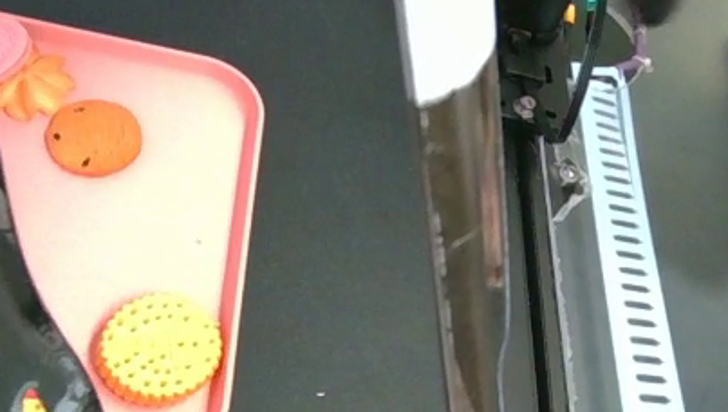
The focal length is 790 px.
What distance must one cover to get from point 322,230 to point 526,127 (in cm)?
15.2

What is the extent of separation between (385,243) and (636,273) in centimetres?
15.2

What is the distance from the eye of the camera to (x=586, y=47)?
0.487 metres

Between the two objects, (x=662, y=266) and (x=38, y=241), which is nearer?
(x=38, y=241)

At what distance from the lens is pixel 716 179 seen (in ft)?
1.657

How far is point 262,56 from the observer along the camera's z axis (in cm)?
45.9

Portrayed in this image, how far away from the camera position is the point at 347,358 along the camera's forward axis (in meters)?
0.372

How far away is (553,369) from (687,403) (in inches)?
3.13

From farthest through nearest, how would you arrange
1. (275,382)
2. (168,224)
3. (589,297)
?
(589,297), (168,224), (275,382)

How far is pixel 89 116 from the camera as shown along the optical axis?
0.401 meters

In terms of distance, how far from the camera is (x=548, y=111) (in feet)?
1.587

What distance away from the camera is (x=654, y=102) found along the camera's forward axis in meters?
0.533

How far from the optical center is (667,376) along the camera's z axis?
1.340 ft

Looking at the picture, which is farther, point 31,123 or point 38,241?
point 31,123

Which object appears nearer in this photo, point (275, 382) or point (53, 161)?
point (275, 382)

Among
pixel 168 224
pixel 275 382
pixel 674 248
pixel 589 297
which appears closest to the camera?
pixel 275 382

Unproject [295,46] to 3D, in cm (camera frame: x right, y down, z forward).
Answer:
(-3.8, -9.4, 47.1)

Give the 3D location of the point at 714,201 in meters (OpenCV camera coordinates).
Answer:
(0.233, -0.003, 0.493)

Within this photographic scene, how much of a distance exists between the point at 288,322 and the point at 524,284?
13.1 cm

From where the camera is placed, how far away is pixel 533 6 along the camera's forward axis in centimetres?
49.1

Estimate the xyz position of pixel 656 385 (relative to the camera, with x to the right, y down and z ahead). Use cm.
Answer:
(15.7, 9.7, 40.4)

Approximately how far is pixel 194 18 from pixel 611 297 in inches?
11.16

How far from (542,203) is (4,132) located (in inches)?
10.97
